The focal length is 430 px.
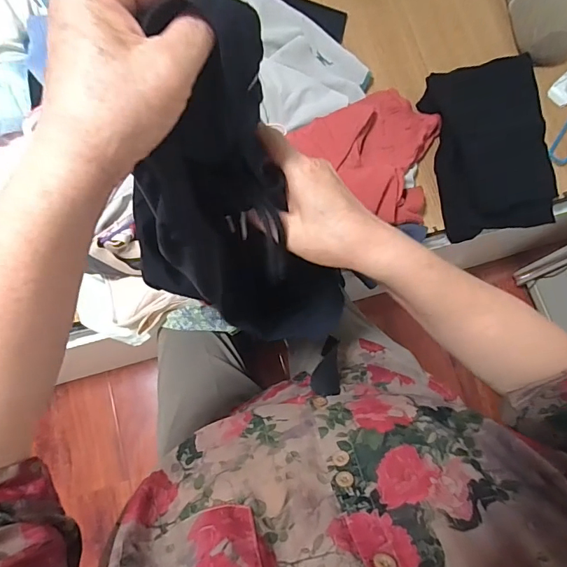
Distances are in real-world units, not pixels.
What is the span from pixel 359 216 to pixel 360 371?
0.269 metres

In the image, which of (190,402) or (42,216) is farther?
(190,402)

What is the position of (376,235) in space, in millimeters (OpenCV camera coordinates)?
(68, -35, 312)

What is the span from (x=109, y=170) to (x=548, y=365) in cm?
35.4

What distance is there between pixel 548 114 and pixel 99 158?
93.8 centimetres

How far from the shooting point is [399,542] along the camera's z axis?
246mm

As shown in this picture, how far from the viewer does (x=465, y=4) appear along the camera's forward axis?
3.183 feet

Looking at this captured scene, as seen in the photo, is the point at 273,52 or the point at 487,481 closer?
the point at 487,481

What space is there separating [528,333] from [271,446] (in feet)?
0.740

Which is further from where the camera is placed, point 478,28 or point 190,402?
point 478,28

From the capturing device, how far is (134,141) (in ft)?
0.684

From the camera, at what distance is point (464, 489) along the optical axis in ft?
0.858

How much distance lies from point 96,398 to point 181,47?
43.41 inches

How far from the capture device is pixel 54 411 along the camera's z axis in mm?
1099

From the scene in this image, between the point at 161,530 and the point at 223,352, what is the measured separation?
1.319ft

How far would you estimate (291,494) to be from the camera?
289 millimetres

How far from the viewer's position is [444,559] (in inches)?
8.82

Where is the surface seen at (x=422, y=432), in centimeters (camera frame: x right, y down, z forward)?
(10.5, 11.2, 31.4)

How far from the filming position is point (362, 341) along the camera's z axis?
62.0 cm

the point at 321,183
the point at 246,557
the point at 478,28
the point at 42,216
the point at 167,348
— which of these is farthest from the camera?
the point at 478,28

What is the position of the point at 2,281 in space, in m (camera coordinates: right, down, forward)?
(-0.137, -0.001, 0.213)

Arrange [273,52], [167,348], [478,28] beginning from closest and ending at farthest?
[167,348]
[273,52]
[478,28]

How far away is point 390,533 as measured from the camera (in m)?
0.252
